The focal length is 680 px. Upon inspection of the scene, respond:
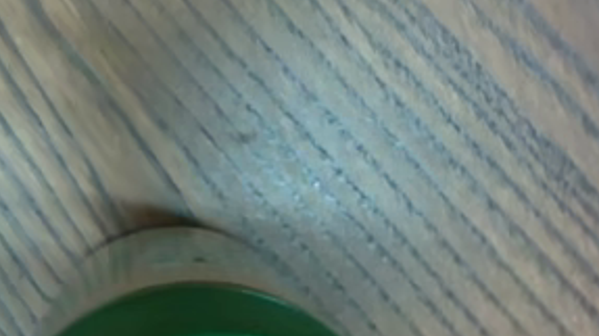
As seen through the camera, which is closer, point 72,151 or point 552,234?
point 72,151

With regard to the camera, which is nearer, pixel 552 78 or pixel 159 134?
pixel 159 134

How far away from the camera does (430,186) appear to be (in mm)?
178

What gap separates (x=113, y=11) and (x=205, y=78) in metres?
0.03

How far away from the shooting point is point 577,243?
7.40 inches

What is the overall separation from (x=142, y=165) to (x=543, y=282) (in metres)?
0.11

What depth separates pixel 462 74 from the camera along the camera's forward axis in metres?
0.18

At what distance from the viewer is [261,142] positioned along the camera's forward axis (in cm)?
16.7

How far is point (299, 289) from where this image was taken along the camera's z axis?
17.1 centimetres

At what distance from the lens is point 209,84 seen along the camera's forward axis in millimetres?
163

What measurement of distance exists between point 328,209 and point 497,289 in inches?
1.93

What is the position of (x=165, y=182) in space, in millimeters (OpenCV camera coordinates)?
(-32, 4, 161)

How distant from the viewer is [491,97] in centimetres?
18.0

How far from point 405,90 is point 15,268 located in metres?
0.10

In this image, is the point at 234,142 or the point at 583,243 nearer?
the point at 234,142

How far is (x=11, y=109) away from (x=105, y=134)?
0.02m

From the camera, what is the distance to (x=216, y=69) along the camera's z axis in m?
0.16

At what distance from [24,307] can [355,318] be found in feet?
0.27

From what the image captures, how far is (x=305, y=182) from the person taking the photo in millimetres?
170

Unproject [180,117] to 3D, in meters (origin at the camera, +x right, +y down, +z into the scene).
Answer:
(-0.029, -0.012, 0.161)

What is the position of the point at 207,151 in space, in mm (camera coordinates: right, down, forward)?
(-23, -4, 163)
